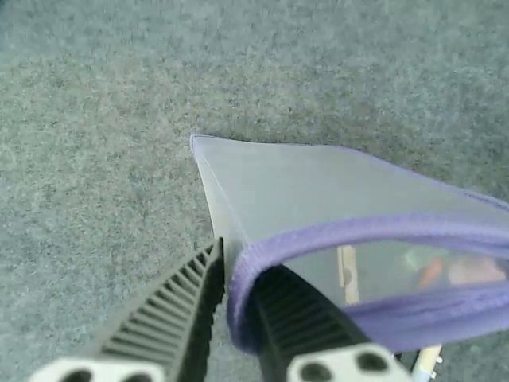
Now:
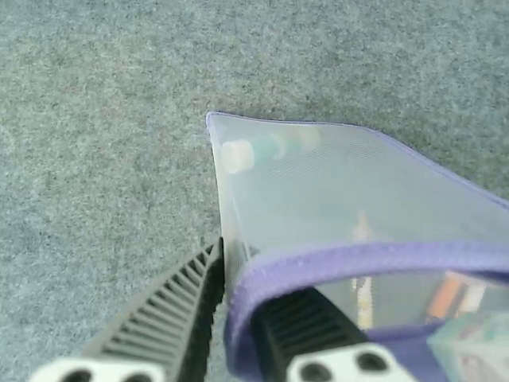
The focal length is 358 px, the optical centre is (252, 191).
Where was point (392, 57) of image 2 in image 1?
[367, 70]
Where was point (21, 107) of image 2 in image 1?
[22, 126]
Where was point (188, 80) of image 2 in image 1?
[179, 97]
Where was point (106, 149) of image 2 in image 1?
[103, 162]
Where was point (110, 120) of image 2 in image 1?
[107, 135]
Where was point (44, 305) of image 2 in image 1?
[45, 312]
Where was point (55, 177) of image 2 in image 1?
[54, 190]
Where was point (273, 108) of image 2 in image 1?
[258, 120]
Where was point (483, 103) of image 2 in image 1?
[453, 108]
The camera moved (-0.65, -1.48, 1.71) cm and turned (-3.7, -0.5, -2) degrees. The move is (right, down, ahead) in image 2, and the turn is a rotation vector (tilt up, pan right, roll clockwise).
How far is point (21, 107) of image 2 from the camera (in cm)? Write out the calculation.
In image 1: (22, 126)
Lens distortion: small
Corrected for the turn = (22, 126) rotated by (3.7, 0.5, 2) degrees = (26, 94)
Shift in y = 94 − 107 = -13 px
Pixels from centre = 94 − 191 = -97 px
Depth = (focal length × move down − pixels from centre × move ahead) ÷ shift = (358 × (-1.48) − (-97) × 1.71) ÷ (-13) = (-529.84 − (-165.87)) ÷ (-13) = -363.97 ÷ (-13) = 28.0 cm
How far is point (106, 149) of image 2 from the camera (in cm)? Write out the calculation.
In image 1: (103, 162)
Lens distortion: small
Corrected for the turn = (103, 162) rotated by (3.7, 0.5, 2) degrees = (107, 134)
Shift in y = 134 − 149 = -15 px
Pixels from centre = 134 − 191 = -57 px
Depth = (focal length × move down − pixels from centre × move ahead) ÷ shift = (358 × (-1.48) − (-57) × 1.71) ÷ (-15) = (-529.84 − (-97.47)) ÷ (-15) = -432.37 ÷ (-15) = 28.8 cm
